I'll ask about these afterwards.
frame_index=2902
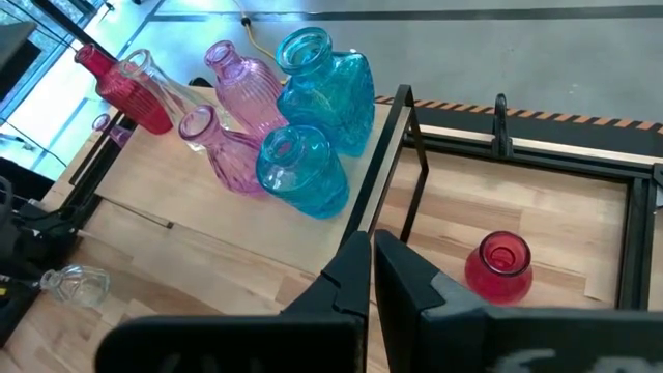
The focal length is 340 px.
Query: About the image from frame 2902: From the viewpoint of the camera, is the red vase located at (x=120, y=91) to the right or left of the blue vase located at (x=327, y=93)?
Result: left
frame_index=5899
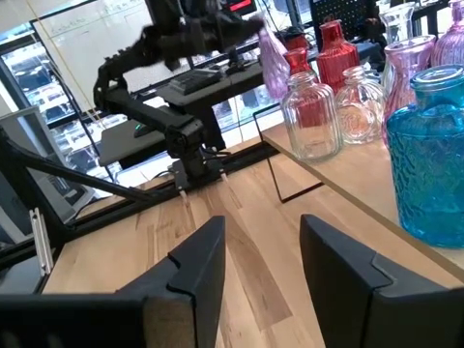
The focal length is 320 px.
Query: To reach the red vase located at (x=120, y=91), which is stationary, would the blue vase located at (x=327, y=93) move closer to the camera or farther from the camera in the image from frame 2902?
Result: farther
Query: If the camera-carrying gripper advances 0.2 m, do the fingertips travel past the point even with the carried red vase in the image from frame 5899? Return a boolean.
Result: false
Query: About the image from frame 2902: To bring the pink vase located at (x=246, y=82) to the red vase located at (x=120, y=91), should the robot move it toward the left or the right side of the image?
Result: left
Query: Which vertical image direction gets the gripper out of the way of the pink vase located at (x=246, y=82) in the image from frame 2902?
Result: down
